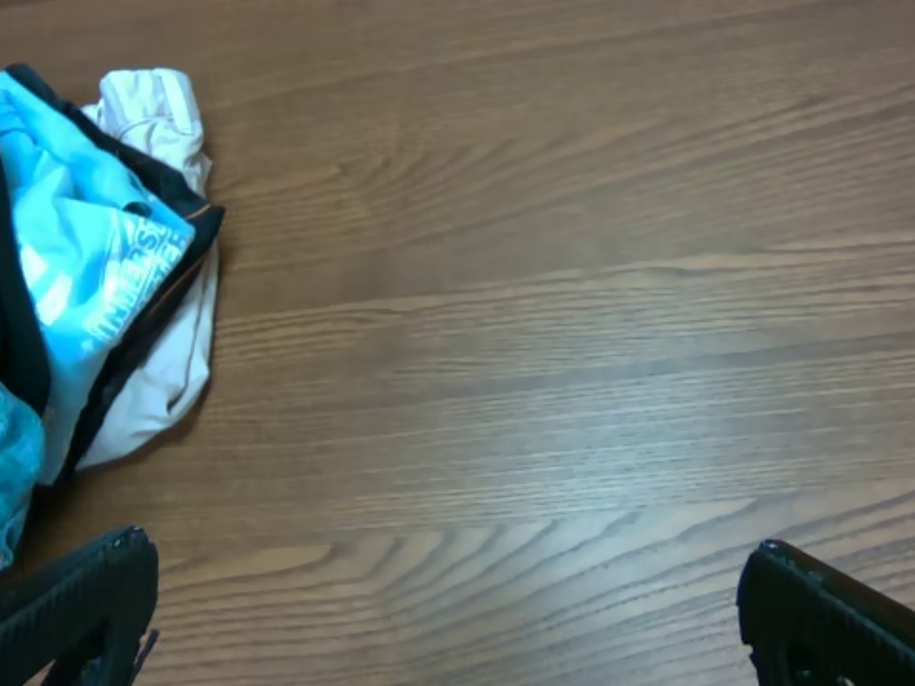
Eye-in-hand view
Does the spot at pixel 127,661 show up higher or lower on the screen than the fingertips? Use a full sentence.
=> In the image, the spot at pixel 127,661 appears lower than the fingertips.
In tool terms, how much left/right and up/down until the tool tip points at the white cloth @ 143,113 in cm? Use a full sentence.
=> The planar move that aligns the end effector with the white cloth @ 143,113 is 21.9 cm to the left and 2.8 cm up.
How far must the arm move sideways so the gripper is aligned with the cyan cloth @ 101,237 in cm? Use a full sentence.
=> Taken left-right from the claw, the cyan cloth @ 101,237 is located 19.5 cm to the left.
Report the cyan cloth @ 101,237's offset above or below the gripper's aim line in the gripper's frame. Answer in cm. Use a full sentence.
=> The gripper's vertical error to the cyan cloth @ 101,237, expressed in its own frame, is 2.4 cm down.
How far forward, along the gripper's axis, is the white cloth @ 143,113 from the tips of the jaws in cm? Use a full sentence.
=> The forward offset of the white cloth @ 143,113 from the gripper's fingertips along the tool axis is 39.0 cm.
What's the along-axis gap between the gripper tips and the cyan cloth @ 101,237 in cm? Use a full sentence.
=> Along the gripper's pointing direction, the cyan cloth @ 101,237 lies ahead of the fingertips by 26.0 cm.
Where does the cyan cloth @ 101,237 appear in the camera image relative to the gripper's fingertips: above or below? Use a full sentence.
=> The cyan cloth @ 101,237 appears above the gripper's fingertips in the camera image.
